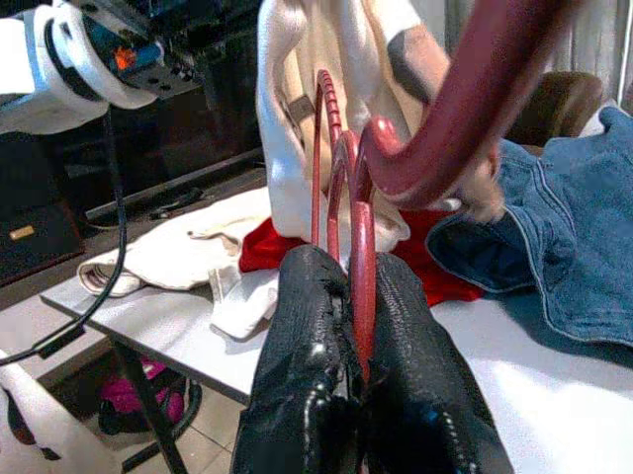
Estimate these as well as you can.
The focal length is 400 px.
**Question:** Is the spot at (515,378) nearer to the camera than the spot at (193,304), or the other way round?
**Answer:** The spot at (515,378)

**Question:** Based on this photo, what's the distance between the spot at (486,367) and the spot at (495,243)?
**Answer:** About 4.6 in

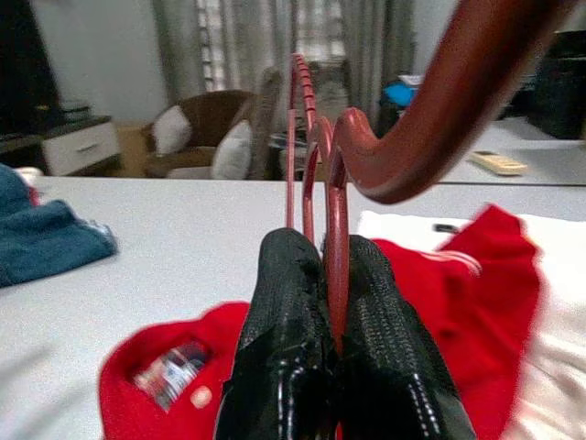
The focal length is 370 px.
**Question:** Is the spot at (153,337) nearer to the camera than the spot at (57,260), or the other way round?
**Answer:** The spot at (153,337)

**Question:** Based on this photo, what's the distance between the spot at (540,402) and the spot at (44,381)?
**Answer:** About 13.6 in

